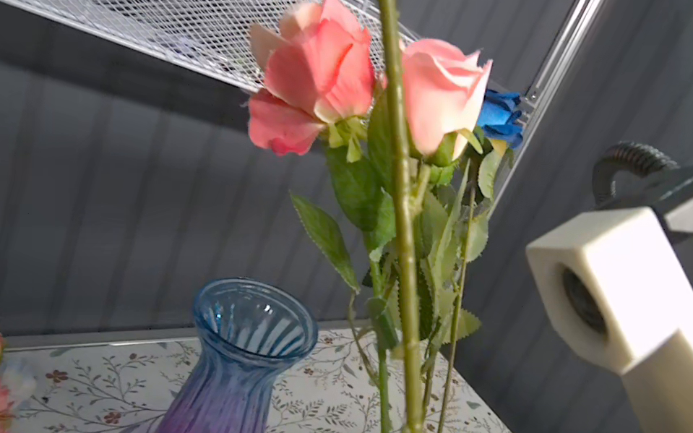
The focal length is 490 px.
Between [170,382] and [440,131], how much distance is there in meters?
0.499

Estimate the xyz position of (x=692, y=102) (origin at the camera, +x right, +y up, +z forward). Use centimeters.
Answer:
(52.8, 16.3, 67.4)

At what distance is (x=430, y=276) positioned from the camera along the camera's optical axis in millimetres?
264

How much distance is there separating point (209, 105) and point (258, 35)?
36.8 cm

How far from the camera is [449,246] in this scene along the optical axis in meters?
0.274

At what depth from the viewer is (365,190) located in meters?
0.263

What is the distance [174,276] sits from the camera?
0.694 metres

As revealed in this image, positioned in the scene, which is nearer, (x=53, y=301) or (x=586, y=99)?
(x=53, y=301)

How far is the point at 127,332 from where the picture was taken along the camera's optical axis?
2.186ft

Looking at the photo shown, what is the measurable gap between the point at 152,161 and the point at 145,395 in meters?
0.248

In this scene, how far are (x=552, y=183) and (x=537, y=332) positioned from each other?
255mm

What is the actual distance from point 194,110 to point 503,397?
696 millimetres

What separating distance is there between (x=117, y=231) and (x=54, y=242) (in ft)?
0.198

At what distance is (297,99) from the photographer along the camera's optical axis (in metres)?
0.255

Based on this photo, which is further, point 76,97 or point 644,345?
point 76,97

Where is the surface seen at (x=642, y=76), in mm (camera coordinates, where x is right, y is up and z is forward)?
(483, 214, 736)

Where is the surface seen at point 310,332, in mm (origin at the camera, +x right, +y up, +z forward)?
(-27, -91, 410)

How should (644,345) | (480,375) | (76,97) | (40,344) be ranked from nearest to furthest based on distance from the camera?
(644,345)
(76,97)
(40,344)
(480,375)

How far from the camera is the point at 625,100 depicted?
75.3cm

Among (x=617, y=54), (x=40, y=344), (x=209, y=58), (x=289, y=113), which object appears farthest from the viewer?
(x=617, y=54)

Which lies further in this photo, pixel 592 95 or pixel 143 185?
pixel 592 95

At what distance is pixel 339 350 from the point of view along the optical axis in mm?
799

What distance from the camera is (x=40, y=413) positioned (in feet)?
1.719
